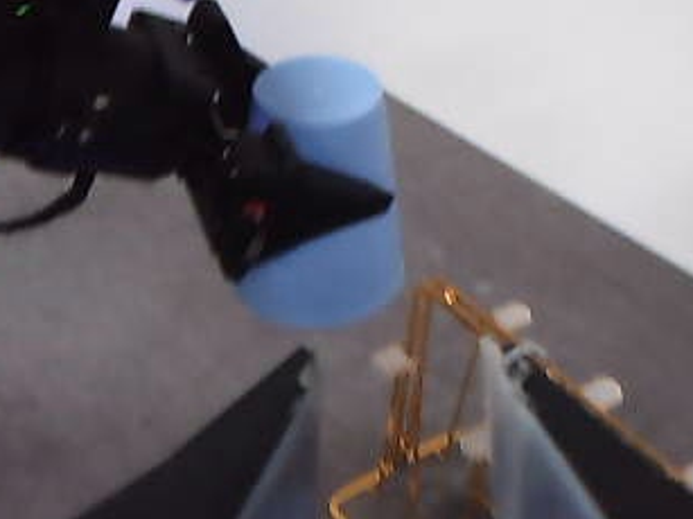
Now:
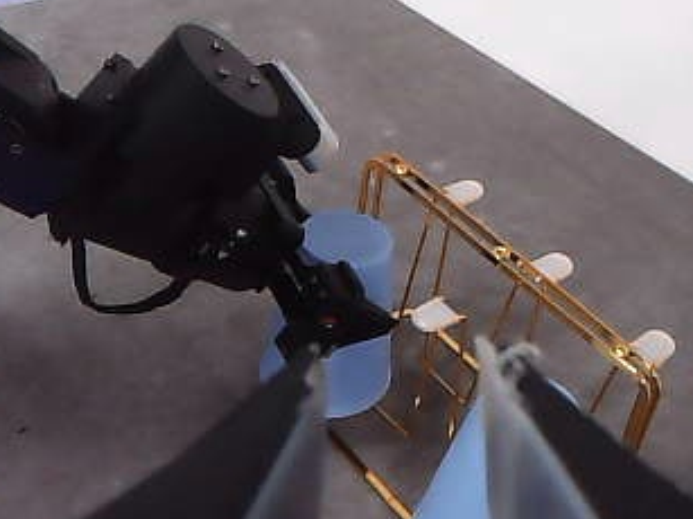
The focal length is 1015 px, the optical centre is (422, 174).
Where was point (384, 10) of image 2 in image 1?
[430, 135]
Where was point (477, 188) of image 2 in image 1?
[525, 313]
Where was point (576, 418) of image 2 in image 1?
on the gripper
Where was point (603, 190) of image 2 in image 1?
[651, 312]
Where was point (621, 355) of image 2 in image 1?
hidden
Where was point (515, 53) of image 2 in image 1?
[559, 175]
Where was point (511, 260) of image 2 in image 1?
hidden
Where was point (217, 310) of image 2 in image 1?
hidden
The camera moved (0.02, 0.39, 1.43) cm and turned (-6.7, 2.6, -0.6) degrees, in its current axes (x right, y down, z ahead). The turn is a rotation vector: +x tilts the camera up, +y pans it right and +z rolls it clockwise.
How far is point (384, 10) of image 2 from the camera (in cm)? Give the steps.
Match in image 1: (430, 135)
Lens distortion: small
Without the rotation = (430, 135) rotated by (6.7, -2.6, 0.6) degrees = (385, 15)
Disparity in y = 15 - 10 = 5 px, too small to triangulate
Depth by eye ~ 113.2 cm
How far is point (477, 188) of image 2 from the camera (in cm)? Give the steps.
Match in image 1: (525, 313)
Lens distortion: small
Without the rotation = (525, 313) rotated by (6.7, -2.6, 0.6) degrees = (477, 194)
Disparity in y = 194 - 188 = 6 px, too small to triangulate
Depth by eye ~ 64.7 cm
